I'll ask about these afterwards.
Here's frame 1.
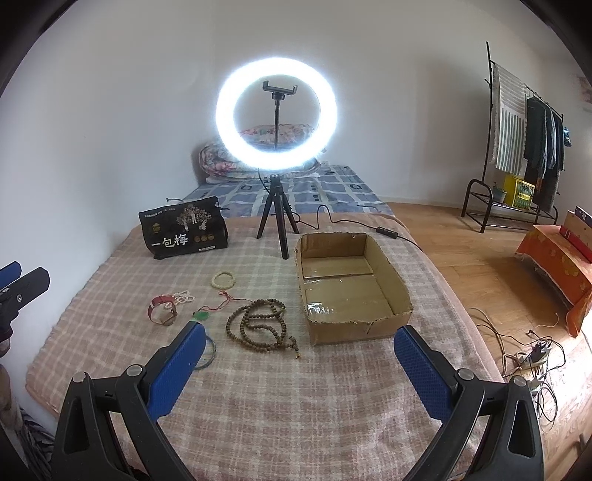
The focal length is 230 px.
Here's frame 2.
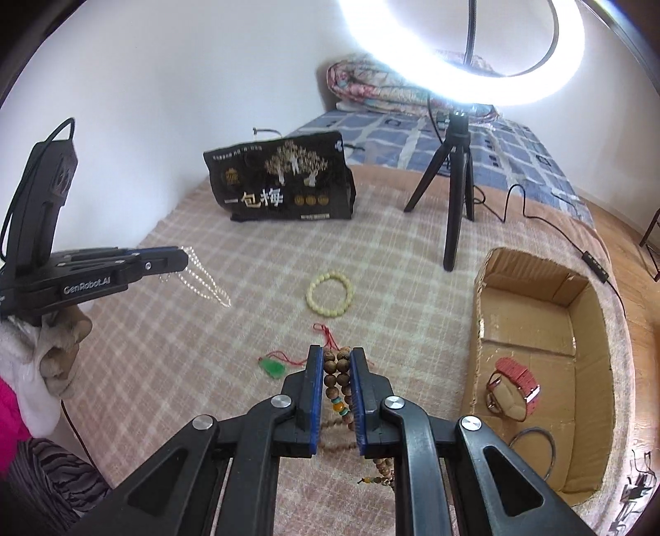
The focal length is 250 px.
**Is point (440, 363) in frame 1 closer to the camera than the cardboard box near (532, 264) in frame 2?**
yes

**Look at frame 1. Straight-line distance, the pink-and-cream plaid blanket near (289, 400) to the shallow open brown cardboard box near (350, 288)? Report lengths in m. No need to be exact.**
approximately 0.25 m

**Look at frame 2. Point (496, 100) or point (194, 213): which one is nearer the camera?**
point (496, 100)

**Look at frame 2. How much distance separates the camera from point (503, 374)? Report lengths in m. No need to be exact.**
approximately 0.17 m

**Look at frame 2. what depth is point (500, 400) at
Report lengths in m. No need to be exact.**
approximately 0.18 m

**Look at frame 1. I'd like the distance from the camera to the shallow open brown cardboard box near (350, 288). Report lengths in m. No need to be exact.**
approximately 0.44 m

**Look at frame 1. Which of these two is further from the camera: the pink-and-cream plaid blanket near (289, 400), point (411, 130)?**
point (411, 130)

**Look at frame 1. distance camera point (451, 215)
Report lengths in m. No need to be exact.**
approximately 1.64 m

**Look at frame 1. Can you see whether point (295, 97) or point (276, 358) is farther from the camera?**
point (295, 97)

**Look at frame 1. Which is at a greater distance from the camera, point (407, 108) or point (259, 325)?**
point (407, 108)

